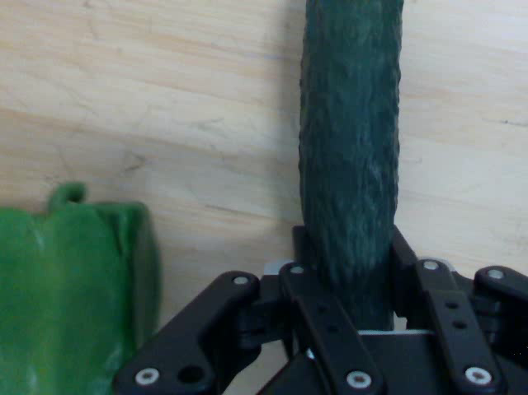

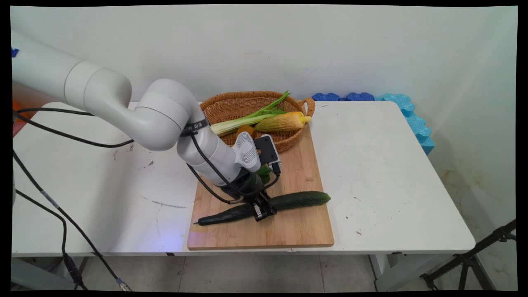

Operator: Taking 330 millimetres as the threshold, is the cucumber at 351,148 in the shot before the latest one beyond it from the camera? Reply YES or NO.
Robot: NO
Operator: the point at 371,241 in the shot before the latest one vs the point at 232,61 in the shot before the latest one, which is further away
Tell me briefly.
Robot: the point at 232,61 in the shot before the latest one
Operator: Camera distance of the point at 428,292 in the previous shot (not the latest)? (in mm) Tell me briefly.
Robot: Around 126 millimetres.
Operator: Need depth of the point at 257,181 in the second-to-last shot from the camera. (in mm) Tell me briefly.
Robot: The depth is 204 millimetres.
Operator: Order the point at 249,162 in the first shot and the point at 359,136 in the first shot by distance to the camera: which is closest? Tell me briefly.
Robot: That's the point at 359,136 in the first shot.
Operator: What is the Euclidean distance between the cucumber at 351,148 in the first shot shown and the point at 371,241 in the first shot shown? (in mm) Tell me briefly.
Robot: Around 31 millimetres.
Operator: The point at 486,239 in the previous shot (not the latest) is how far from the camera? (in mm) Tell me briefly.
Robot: I'd say 203 millimetres.
